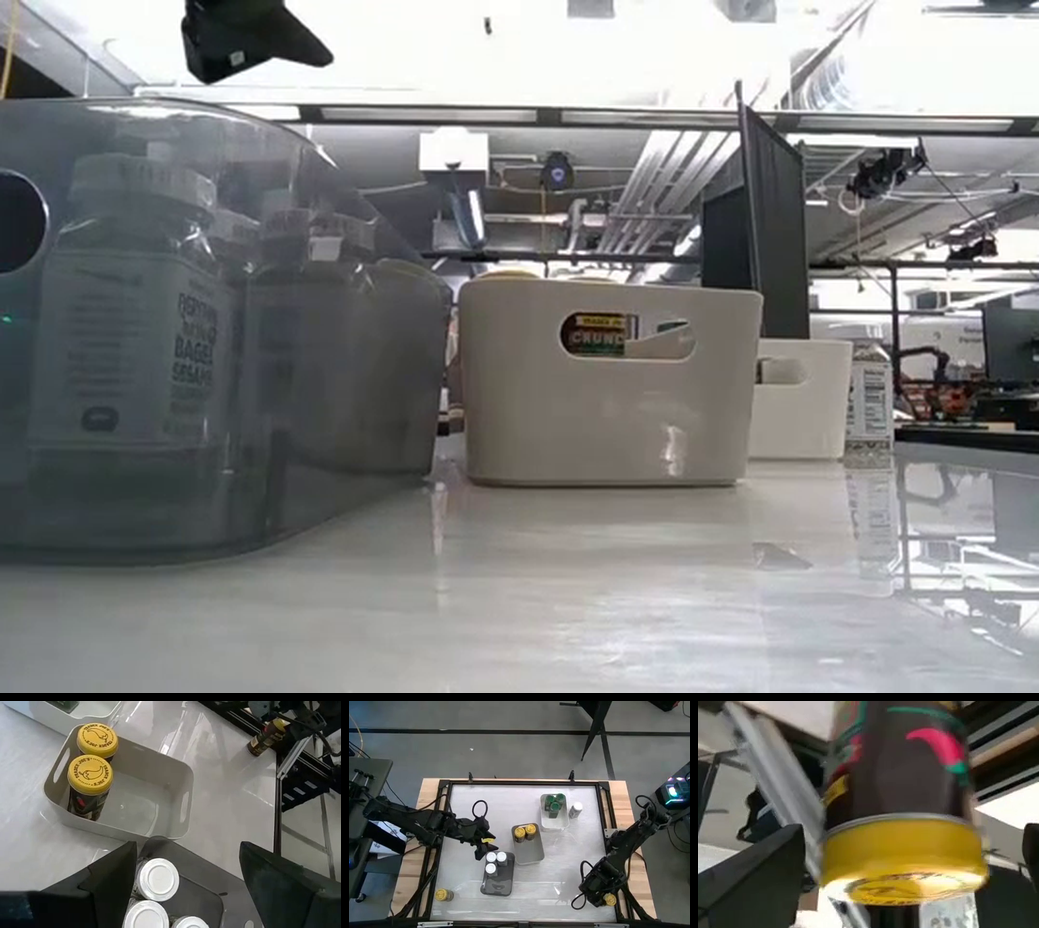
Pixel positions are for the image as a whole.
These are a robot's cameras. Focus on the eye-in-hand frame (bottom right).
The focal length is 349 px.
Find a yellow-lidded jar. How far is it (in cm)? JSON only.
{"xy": [895, 746], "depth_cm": 9.9}
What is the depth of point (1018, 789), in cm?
23.9
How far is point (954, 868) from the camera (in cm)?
8.7
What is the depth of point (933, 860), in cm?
8.4
